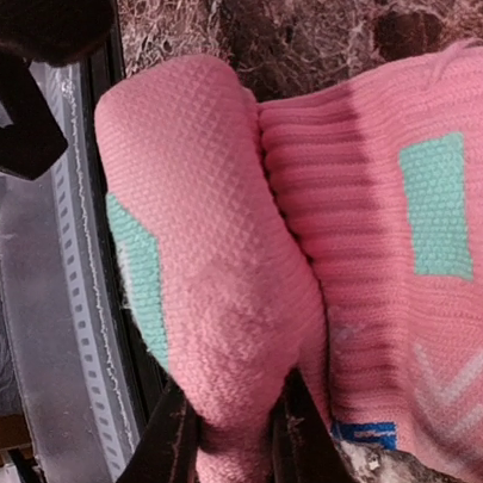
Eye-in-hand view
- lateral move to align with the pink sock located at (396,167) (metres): right 0.027
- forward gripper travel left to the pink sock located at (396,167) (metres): 0.012
